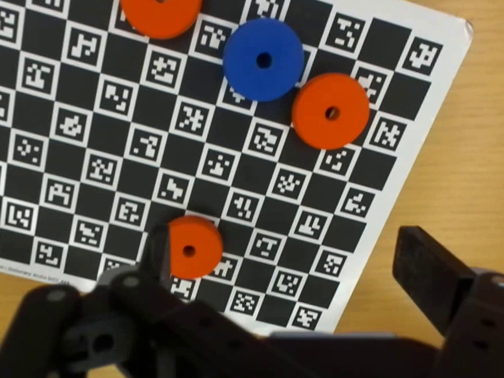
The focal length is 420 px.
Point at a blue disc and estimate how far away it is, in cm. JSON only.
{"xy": [260, 39], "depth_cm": 19.3}
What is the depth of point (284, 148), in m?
0.220
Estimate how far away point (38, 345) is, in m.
0.090
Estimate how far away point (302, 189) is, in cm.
22.8
